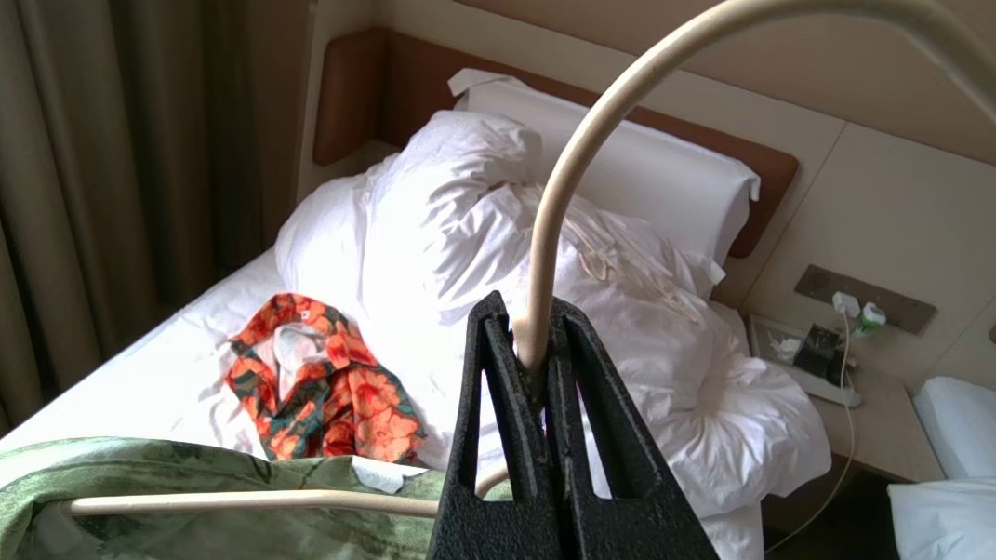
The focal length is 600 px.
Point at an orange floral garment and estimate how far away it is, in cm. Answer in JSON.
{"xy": [344, 415], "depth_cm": 94.6}
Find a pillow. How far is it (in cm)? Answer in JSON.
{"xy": [657, 178], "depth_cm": 133.2}
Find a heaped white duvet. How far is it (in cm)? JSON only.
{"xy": [447, 198], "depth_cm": 99.2}
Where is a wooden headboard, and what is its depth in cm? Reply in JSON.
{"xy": [385, 73], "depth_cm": 157.5}
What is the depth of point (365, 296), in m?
1.100
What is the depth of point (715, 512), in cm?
103.7
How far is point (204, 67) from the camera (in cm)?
183.4
